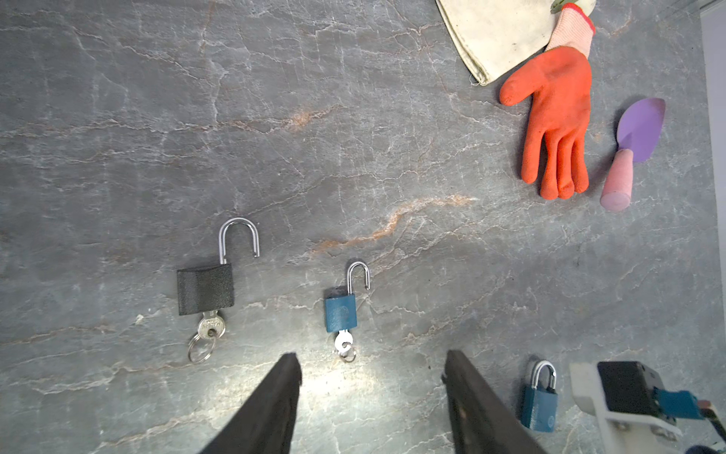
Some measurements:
Please state whether the orange glove is down or up from the small blue padlock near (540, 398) in the image frame.
[A] up
[B] down
[A]
Is the small blue padlock over 50 millimetres wide?
[A] Yes
[B] No
[B]
